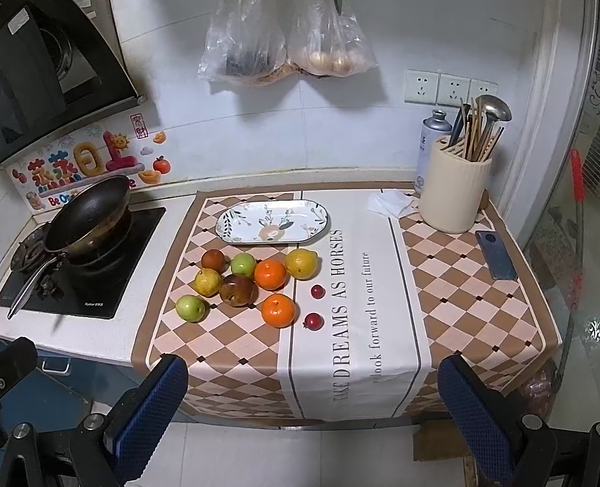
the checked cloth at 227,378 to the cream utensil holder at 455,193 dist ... 62.1 cm.
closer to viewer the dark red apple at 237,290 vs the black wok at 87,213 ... The dark red apple.
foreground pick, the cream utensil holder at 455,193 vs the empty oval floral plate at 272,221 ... The cream utensil holder.
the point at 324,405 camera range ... 58.0 cm.
